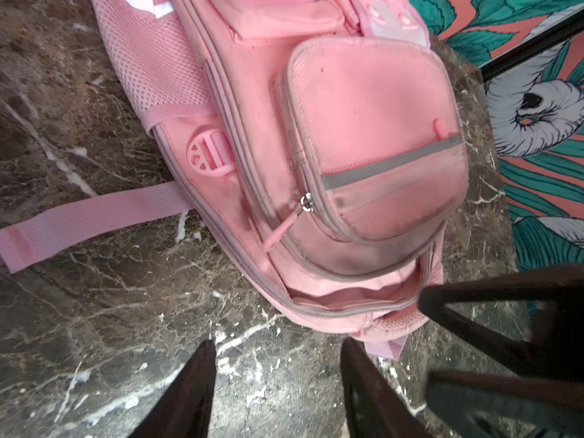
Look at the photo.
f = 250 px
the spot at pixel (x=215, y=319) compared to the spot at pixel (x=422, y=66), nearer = The spot at pixel (x=215, y=319)
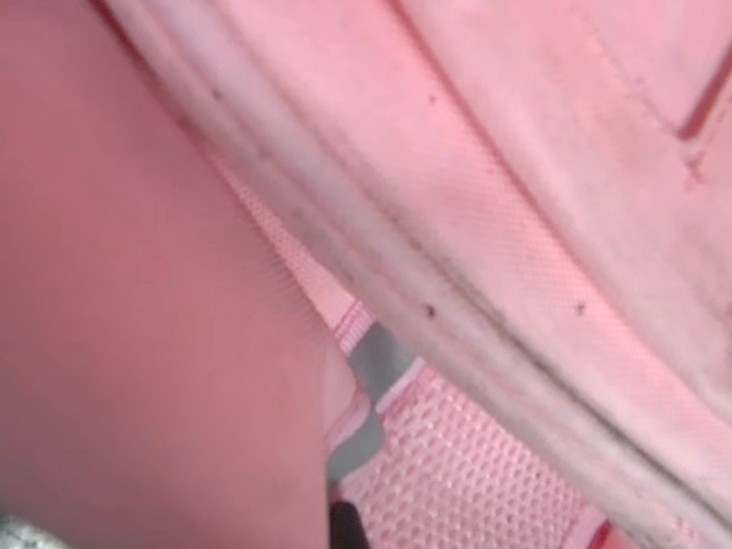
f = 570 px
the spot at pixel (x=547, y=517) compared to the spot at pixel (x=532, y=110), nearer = The spot at pixel (x=532, y=110)
